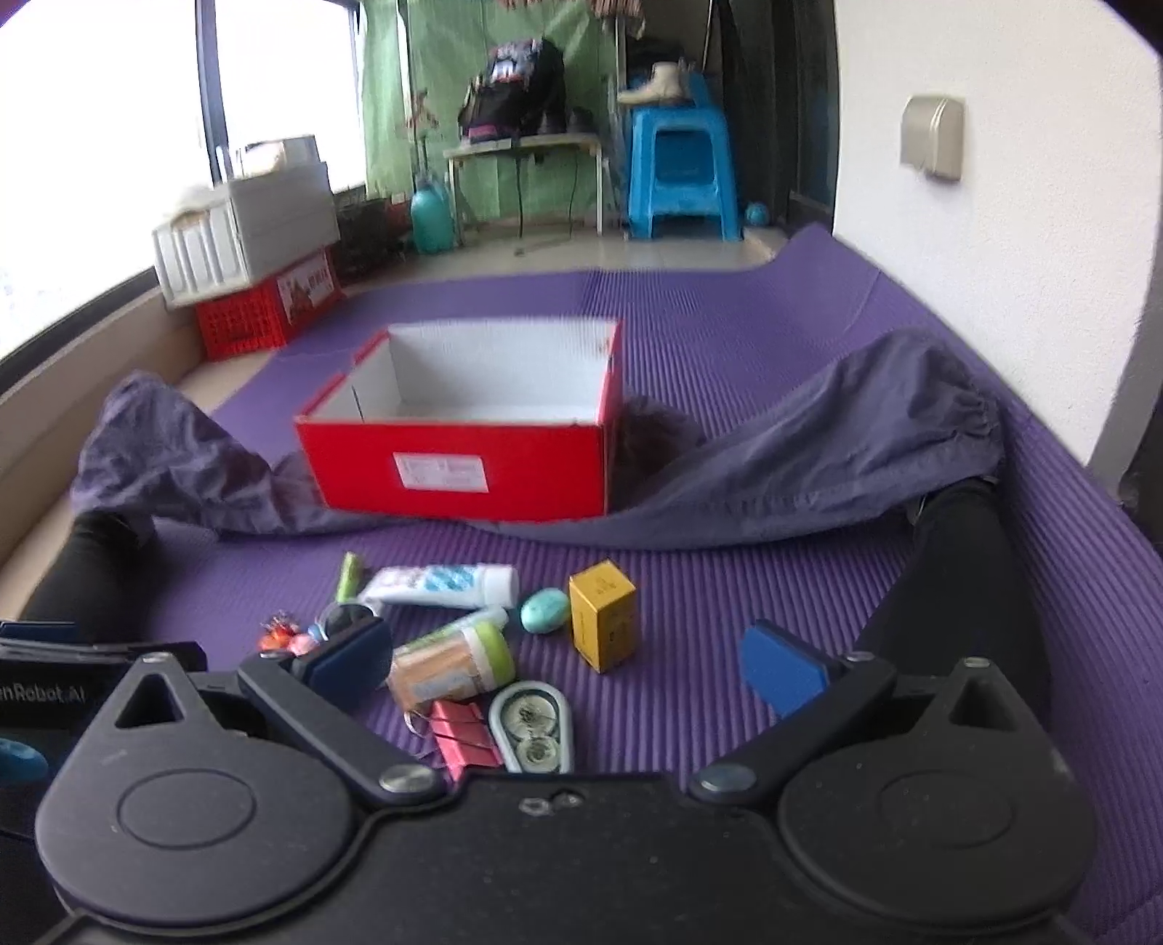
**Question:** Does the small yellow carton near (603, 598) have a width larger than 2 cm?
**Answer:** yes

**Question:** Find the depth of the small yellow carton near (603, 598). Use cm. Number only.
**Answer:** 33

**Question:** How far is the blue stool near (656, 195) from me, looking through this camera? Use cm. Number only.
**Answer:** 148

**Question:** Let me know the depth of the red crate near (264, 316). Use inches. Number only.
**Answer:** 39

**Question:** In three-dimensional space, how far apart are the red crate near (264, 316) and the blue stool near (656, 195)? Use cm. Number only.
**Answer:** 118

